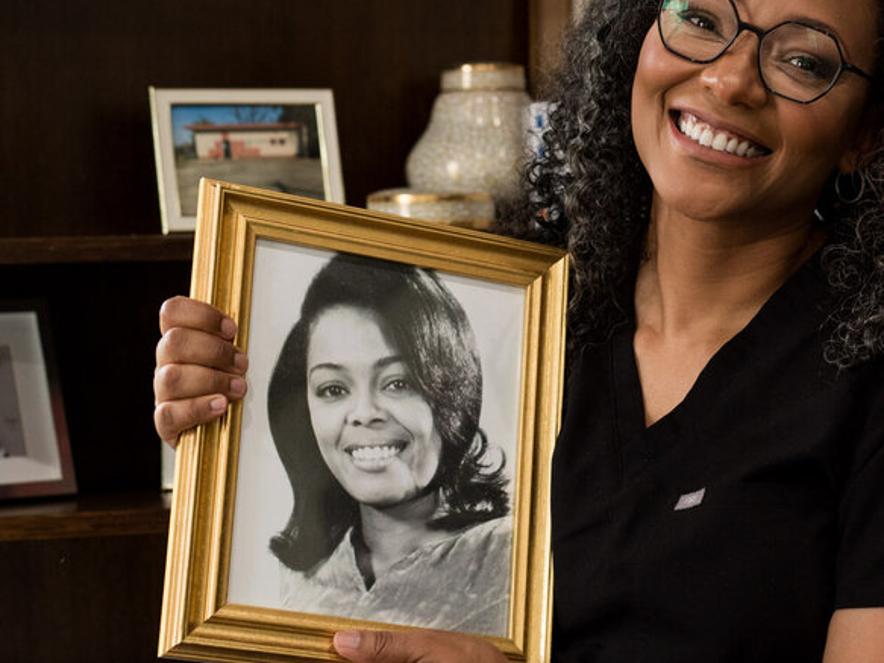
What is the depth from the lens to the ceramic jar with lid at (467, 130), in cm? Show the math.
Edge pixels: (470, 63), (470, 196)
Real size across the line of sight: about 15.8 cm
Apparent size = 196 - 63 = 133 px
Focal length: about 1850 px
Distance = focal length * real size / apparent size = 1850 * 15.8 / 133 = 219.8 cm
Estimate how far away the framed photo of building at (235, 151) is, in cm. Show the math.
Edge pixels: (155, 162), (341, 164)
Real size across the line of sight: about 22.3 cm
Apparent size = sqrt((341 - 155)^2 + (164 - 162)^2) = 186 px
Distance = focal length * real size / apparent size = 1850 * 22.3 / 186 = 221.8 cm
